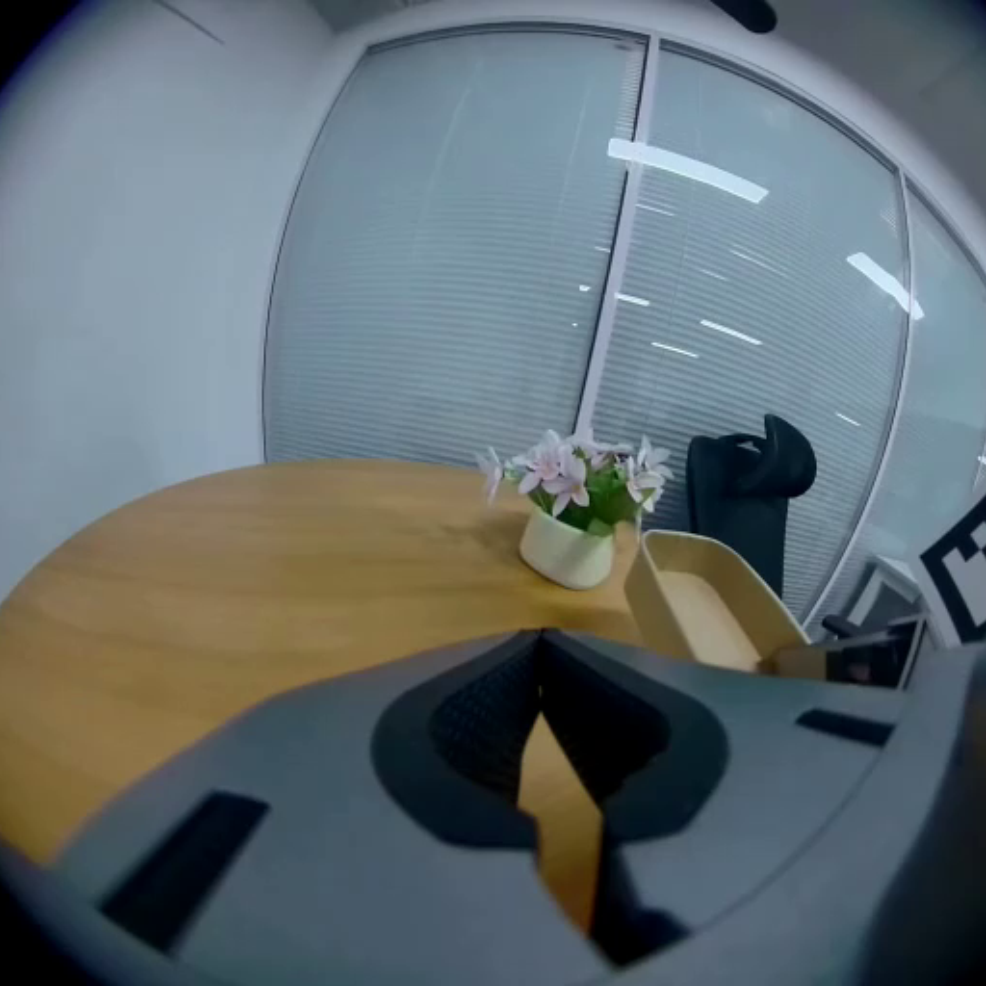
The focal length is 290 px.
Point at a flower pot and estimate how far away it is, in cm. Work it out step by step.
Position in the image: (561, 553)
Endpoints: (522, 537), (609, 568)
Size in the image = √((609 − 522)² + (568 − 537)²) = 92 px
Physical size ≈ 11.6 cm
Distance from the camera = focal length × physical size ÷ size in the image = 290 × 11.6 ÷ 92 = 36.6 cm
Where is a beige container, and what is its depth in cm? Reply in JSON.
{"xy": [698, 601], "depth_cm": 22.8}
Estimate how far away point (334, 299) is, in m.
0.628
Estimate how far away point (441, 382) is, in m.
0.696
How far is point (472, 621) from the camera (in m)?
0.263
